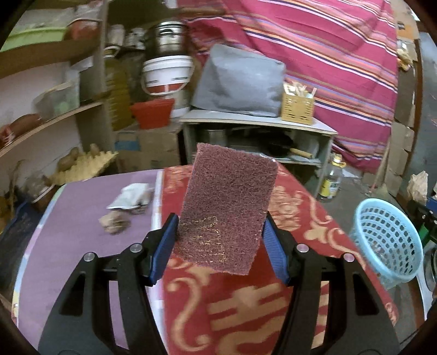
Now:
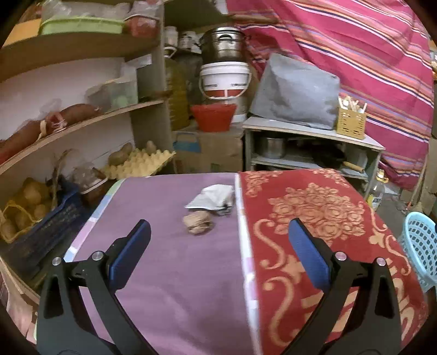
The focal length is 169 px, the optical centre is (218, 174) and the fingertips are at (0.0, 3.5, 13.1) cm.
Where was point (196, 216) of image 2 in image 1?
[109, 216]
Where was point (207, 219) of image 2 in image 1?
[120, 219]
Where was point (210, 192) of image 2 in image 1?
[127, 192]
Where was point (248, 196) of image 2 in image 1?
[167, 192]
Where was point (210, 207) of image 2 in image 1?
[126, 206]
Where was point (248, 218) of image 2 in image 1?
[162, 215]
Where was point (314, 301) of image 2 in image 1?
[227, 305]
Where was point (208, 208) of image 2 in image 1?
[124, 207]
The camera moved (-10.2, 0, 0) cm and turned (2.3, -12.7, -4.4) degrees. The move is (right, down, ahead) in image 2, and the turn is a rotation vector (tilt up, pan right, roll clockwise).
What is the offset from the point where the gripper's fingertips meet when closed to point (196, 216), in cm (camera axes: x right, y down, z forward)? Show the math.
In image 1: (109, 216)
Lens distortion: too large to triangulate
Estimated depth ~ 28.3 cm
Right of the camera ~ -3.7 cm
Down from the camera ~ 7.2 cm
From the fingertips = (right, down, depth) - fingertips = (-3.7, 7.2, 28.3) - (0.0, 3.5, 13.1) = (-3.7, 3.7, 15.2) cm
Between the fingers? no
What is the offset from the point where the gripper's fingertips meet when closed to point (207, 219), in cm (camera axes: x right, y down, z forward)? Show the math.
In image 1: (120, 219)
Lens distortion: too large to triangulate
Estimated depth ~ 29.0 cm
Right of the camera ~ -1.9 cm
Down from the camera ~ 8.0 cm
From the fingertips = (right, down, depth) - fingertips = (-1.9, 8.0, 29.0) - (0.0, 3.5, 13.1) = (-1.9, 4.5, 15.9) cm
Between the fingers? no
